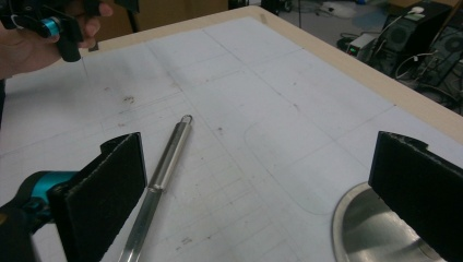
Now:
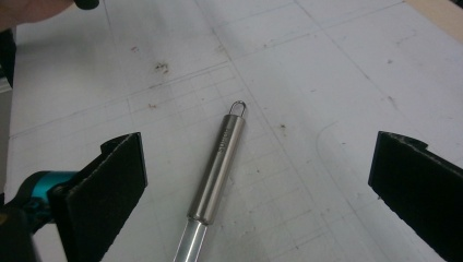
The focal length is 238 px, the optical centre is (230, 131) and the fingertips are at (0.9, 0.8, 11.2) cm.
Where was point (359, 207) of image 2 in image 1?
[275, 173]
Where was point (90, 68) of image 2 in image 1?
[70, 104]
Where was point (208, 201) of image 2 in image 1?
[164, 176]
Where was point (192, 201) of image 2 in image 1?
[152, 178]
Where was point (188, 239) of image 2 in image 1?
[149, 205]
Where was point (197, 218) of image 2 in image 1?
[155, 188]
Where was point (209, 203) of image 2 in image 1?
[164, 177]
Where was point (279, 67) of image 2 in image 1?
[217, 92]
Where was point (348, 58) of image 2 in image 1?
[266, 83]
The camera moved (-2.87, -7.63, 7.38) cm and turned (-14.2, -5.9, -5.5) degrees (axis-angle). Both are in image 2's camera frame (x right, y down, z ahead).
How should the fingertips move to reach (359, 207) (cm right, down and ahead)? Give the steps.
In image 1: (275, 173)
Lens distortion: small
Corrected for the turn = (275, 173) rotated by (14.2, 5.9, 5.5) degrees = (299, 119)
Shift in y = 119 - 207 = -88 px
Pixels from centre = 119 - 131 = -12 px
Depth = (focal length * move down - pixels from centre * move ahead) / shift = (238 * (-7.63) - (-12) * 7.38) / (-88) = (-1815.94 - (-88.56)) / (-88) = -1727.38 / (-88) = 19.6 cm
Right of the camera ~ 10.7 cm
Down from the camera ~ 6.4 cm
Offset = (right, down, depth) - fingertips = (10.7, 6.4, 19.6) - (0.9, 0.8, 11.2) = (9.8, 5.6, 8.4) cm
Would closing now pinch that exact spot? no
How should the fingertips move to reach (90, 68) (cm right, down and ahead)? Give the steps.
In image 1: (70, 104)
Lens distortion: small
Corrected for the turn = (70, 104) rotated by (14.2, 5.9, 5.5) degrees = (100, 30)
Shift in y = 30 - 68 = -38 px
Pixels from centre = 30 - 131 = -101 px
Depth = (focal length * move down - pixels from centre * move ahead) / shift = (238 * (-7.63) - (-101) * 7.38) / (-38) = (-1815.94 - (-745.38)) / (-38) = -1070.56 / (-38) = 28.2 cm
Right of the camera ~ -16.9 cm
Down from the camera ~ -7.5 cm
Offset = (right, down, depth) - fingertips = (-16.9, -7.5, 28.2) - (0.9, 0.8, 11.2) = (-17.8, -8.3, 17.0) cm
Would closing now pinch that exact spot? no
